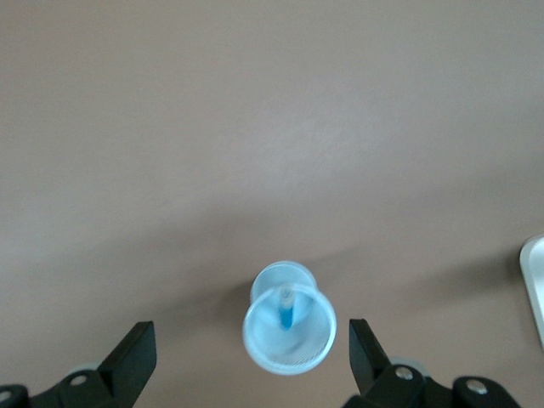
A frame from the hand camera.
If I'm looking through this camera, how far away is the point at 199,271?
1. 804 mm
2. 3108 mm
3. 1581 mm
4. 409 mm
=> 4
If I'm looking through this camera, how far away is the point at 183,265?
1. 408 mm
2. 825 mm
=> 1
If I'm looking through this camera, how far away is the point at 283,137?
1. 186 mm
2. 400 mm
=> 2
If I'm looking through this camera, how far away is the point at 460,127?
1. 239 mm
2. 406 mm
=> 2
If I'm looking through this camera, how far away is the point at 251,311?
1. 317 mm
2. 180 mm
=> 1
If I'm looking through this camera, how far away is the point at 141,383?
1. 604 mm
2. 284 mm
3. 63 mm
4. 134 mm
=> 4
